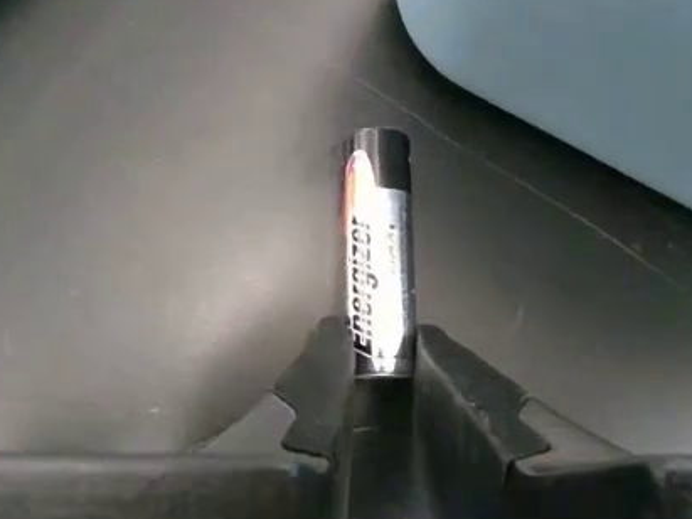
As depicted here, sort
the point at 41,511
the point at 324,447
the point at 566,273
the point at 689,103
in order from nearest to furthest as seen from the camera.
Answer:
the point at 41,511, the point at 324,447, the point at 689,103, the point at 566,273

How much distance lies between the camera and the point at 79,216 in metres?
0.107

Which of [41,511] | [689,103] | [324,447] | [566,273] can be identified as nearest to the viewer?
[41,511]

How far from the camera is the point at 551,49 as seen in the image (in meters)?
0.106

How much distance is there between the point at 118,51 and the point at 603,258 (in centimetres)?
11.6

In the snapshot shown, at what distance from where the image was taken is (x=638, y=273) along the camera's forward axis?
0.408 ft

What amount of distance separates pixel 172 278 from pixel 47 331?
2.5cm

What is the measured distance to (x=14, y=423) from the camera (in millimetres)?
98

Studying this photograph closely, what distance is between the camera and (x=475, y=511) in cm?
7.0

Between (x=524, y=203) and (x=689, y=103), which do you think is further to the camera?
(x=524, y=203)

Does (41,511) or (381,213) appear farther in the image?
(381,213)

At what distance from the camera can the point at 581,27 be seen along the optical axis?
0.098 metres

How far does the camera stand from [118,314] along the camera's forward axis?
0.105m

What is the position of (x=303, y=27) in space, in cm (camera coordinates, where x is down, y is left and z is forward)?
(-5.3, 1.0, 12.4)

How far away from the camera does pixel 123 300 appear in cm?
10.5

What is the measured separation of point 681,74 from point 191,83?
0.095 m

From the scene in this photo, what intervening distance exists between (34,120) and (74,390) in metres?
0.056

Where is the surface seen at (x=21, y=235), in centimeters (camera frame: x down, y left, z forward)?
(-0.5, 6.4, 10.5)

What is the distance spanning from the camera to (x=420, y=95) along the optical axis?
125mm

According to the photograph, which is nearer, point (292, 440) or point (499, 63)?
point (292, 440)

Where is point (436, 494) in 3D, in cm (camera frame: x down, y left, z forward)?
(3.7, -1.4, 8.6)

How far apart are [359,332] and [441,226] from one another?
0.031 meters

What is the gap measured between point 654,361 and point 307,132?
9.1 centimetres
